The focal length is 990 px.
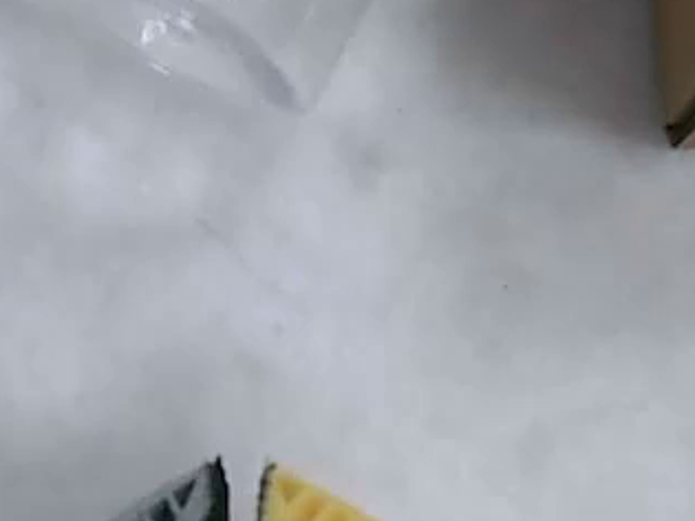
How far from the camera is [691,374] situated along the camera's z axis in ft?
0.55

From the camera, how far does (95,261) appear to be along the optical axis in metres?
0.18

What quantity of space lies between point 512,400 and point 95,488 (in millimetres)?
73

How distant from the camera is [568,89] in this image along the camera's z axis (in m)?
0.18

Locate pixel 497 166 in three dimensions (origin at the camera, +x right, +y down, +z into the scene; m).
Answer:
(0.026, -0.016, 0.177)

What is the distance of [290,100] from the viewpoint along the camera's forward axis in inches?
7.06

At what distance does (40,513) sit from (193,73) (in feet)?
0.27

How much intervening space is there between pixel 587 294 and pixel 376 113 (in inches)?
1.92

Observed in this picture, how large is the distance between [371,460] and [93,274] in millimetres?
59

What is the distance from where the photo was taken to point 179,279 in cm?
17.5

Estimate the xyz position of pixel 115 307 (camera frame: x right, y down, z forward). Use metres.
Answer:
(-0.041, 0.008, 0.175)

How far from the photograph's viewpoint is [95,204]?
0.18 meters

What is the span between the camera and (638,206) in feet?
0.57

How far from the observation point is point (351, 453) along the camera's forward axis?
0.550ft

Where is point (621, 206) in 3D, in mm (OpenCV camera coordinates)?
(47, -9, 175)

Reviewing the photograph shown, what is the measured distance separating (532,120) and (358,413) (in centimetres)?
6.0

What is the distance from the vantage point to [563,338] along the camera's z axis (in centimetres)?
17.0

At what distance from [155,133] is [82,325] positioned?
3.7 cm
